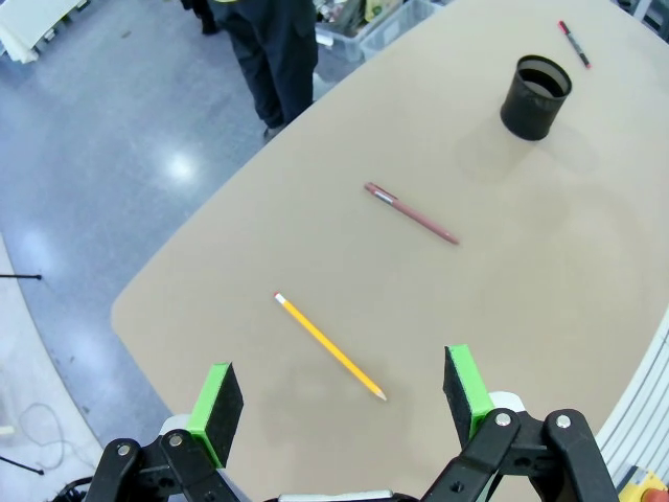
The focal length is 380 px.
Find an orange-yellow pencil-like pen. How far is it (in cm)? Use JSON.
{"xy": [330, 346], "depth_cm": 43.1}
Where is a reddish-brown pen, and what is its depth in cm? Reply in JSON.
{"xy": [411, 213], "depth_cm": 47.3}
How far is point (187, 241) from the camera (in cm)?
49.8
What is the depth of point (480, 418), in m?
0.098
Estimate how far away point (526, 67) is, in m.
0.439
